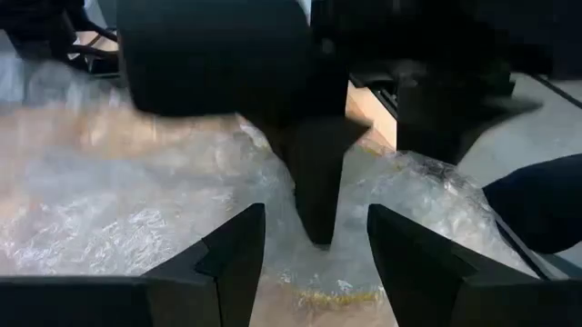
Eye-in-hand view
1. farther from camera: point 402,239 or point 31,196?
Depth comparison of point 402,239 and point 31,196: the farther is point 31,196.
2. Would you say point 139,123 or point 402,254 is farther from the camera?
Checking point 139,123 against point 402,254, the farther from the camera turns out to be point 139,123.
3. How much distance separates the camera from point 117,118?
The camera is separated from point 117,118 by 32.6 cm.
4. Give the depth of point 476,303 relative to the camera.
Looking through the camera, point 476,303 is about 5.4 cm away.
